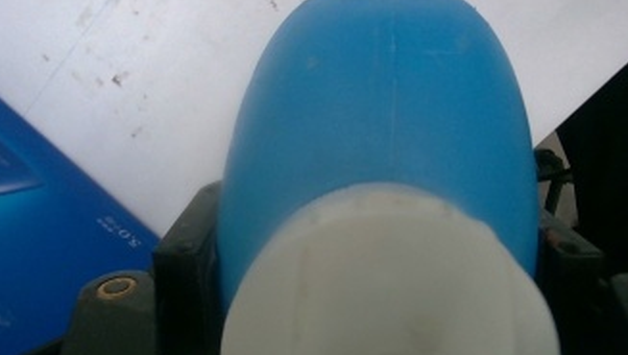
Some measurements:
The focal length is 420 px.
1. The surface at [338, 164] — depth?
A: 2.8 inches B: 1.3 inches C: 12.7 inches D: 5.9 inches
A
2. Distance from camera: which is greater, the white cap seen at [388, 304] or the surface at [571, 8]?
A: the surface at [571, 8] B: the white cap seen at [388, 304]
A
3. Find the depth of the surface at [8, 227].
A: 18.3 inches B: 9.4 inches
B
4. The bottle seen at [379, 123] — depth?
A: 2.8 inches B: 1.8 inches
A
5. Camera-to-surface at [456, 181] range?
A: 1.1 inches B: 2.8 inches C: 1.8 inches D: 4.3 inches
B
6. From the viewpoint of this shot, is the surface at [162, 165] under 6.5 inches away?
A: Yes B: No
B
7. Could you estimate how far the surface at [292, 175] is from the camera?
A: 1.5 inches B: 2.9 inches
B
